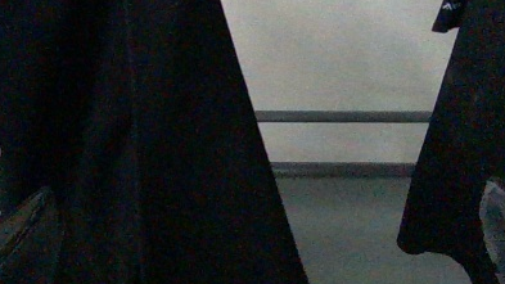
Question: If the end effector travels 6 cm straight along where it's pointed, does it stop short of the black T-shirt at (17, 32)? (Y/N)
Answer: Y

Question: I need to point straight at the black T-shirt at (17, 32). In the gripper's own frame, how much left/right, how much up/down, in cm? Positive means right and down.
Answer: -10.4, 3.3

